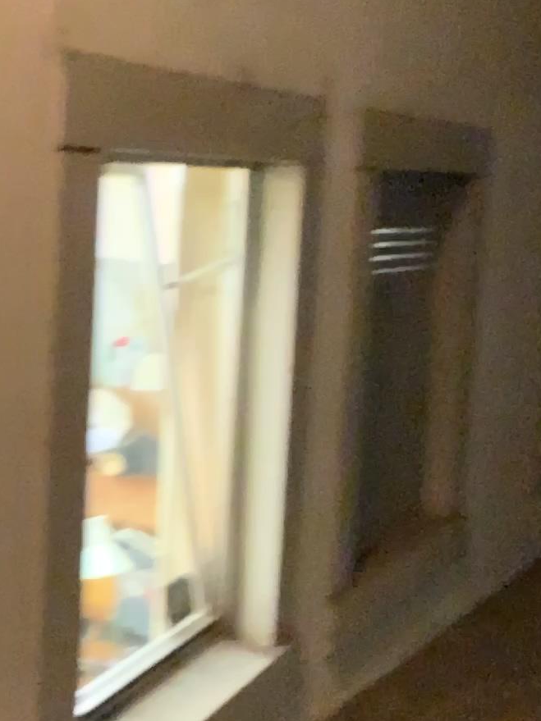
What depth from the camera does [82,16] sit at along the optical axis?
1.99 meters

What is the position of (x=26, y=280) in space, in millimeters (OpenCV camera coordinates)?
(-364, -118, 1954)

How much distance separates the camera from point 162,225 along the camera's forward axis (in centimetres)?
322

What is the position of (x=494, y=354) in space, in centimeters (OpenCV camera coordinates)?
(76, -2, 445)

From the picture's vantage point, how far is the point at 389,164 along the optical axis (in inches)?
133

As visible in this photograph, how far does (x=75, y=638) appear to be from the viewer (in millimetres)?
2178

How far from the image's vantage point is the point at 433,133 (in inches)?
143

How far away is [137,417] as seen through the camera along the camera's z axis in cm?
249

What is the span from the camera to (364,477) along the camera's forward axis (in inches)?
142

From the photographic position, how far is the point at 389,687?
381cm

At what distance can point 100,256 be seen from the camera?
214 cm

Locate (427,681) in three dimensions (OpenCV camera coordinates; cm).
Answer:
(46, 94, 391)
